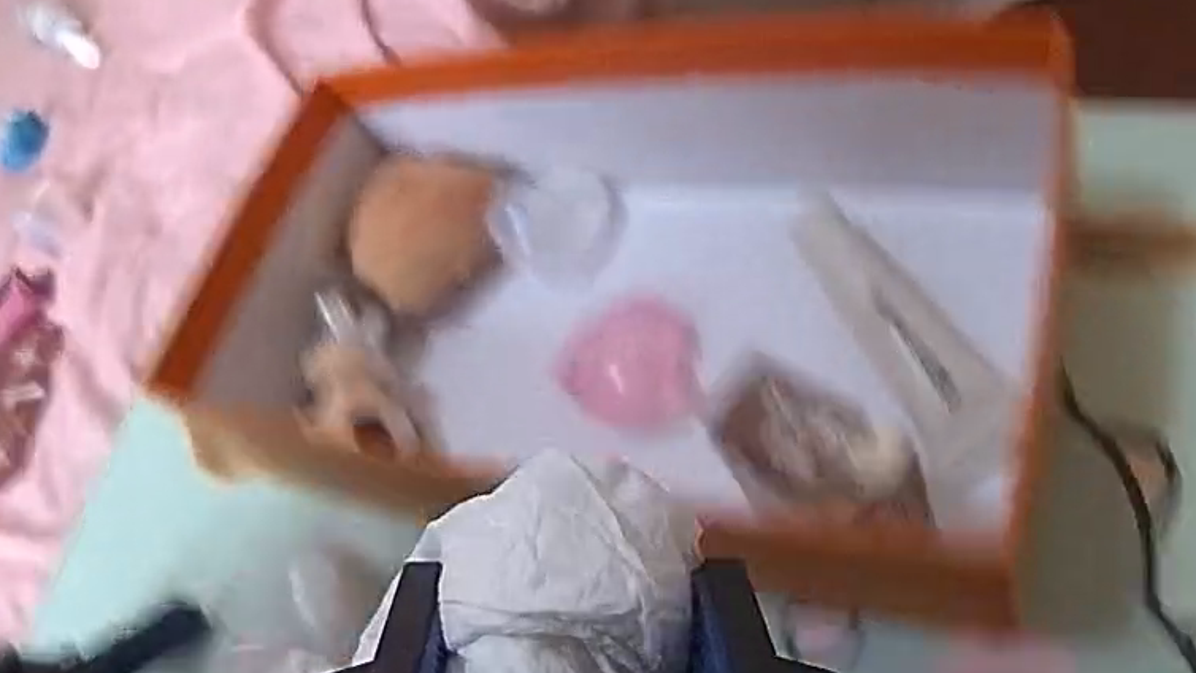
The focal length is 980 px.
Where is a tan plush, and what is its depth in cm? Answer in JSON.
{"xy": [422, 243], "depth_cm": 31.2}
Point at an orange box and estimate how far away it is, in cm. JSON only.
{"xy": [933, 129], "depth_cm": 23.8}
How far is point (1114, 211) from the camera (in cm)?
24.0
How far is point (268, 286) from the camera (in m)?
0.311
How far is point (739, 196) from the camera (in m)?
0.294
